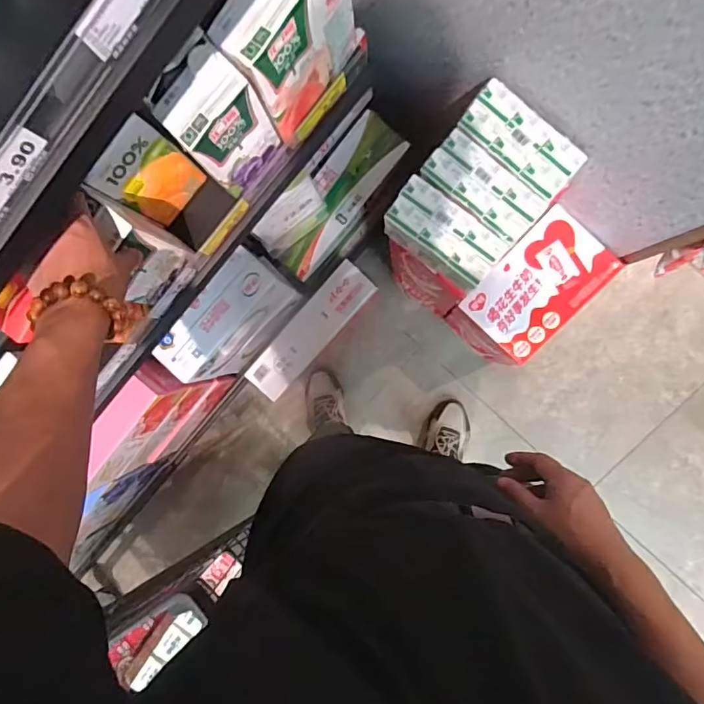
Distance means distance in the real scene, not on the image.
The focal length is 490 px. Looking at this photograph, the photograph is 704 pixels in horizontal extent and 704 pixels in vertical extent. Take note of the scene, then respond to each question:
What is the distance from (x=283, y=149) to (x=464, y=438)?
2.870 ft

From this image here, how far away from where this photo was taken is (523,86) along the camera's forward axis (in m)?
0.79

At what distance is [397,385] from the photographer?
1.35 metres

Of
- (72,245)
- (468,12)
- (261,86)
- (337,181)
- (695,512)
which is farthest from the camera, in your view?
(695,512)

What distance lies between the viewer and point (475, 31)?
0.76 metres

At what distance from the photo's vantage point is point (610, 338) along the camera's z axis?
1304 millimetres

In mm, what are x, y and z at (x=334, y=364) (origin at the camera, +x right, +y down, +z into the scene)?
(-52, 38, 1332)

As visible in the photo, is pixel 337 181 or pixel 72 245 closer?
pixel 72 245

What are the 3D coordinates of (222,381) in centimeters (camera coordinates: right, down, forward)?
(-31.9, 7.5, 117.9)

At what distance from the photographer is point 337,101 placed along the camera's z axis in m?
0.69

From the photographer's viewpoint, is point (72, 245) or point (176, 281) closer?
point (72, 245)

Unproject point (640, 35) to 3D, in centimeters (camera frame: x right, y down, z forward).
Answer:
(30.2, -33.0, 57.0)

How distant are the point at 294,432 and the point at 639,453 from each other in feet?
3.01

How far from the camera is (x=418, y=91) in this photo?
38.42 inches

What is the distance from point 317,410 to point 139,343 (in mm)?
649

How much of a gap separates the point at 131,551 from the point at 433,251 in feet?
4.04

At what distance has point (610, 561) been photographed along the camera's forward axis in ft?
1.41

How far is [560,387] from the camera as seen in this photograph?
1.33 meters

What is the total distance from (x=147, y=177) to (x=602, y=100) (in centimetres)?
59.3

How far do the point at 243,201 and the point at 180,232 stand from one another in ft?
0.37

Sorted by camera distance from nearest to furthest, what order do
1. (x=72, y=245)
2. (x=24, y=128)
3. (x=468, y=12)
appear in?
(x=24, y=128) < (x=72, y=245) < (x=468, y=12)

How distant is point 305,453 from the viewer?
61.3cm

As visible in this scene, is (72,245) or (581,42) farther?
(581,42)
